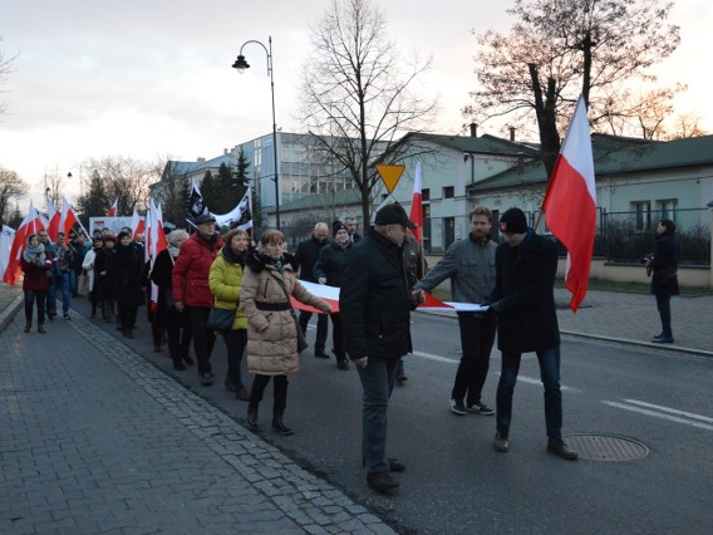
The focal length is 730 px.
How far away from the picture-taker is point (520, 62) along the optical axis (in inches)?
905

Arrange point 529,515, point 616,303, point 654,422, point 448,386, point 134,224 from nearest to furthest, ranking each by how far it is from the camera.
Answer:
point 529,515
point 654,422
point 448,386
point 134,224
point 616,303

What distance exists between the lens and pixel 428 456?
577 cm

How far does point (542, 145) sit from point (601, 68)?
2.91m

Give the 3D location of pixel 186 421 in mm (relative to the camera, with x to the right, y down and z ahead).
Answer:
(-1609, 1455, 6882)

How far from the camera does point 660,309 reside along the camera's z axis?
471 inches

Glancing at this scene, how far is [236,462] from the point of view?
5592 mm

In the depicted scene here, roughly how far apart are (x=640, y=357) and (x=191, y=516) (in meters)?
8.18

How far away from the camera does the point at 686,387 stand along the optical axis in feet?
27.8

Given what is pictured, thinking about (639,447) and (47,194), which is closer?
(639,447)

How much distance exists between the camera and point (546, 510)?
4.62 meters

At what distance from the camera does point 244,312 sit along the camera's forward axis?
6364 mm

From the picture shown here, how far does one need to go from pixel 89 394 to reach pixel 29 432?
158 cm

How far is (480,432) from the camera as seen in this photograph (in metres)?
6.45

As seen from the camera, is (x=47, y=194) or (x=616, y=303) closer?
(x=616, y=303)

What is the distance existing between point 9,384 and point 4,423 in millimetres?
2050

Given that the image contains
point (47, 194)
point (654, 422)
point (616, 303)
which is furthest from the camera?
point (47, 194)

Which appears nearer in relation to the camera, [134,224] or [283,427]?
[283,427]

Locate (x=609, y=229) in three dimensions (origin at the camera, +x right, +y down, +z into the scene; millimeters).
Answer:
(8327, -1260, 24179)

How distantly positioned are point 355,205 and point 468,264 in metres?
53.7

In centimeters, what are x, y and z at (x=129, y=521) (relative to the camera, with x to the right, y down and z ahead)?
(-136, 153, 438)

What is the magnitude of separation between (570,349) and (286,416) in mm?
5924

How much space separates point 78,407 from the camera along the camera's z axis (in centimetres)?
740
